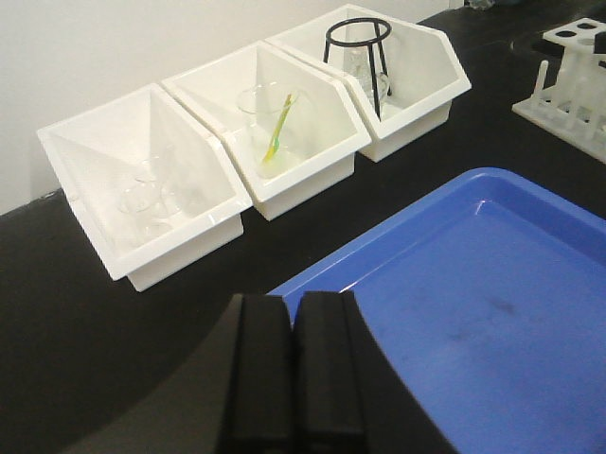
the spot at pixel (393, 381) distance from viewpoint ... 3.4 in
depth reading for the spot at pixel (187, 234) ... 18.1 in
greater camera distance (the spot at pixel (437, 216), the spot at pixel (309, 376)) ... the spot at pixel (437, 216)
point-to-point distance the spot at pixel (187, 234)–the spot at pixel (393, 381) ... 15.4 in
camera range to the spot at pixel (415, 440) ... 2.8 in
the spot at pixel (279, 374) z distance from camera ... 3.5 in
